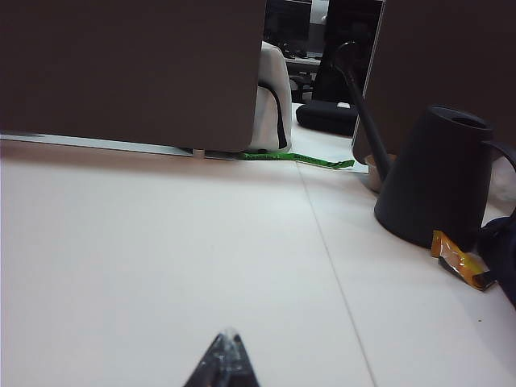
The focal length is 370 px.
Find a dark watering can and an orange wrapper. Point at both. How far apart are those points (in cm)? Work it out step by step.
Dark watering can: pixel (439, 186), depth ≈ 47.9 cm
Orange wrapper: pixel (459, 260), depth ≈ 45.4 cm
Offset across the image ≈ 9.2 cm
Depth offset = 47.9 − 45.4 = 2.5 cm
Straight-line distance = √(offset across the image² + depth offset²) = √(9.2² + 2.5²) = 9.5 cm
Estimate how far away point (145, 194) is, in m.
0.555
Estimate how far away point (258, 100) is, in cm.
74.6
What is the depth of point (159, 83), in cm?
66.1
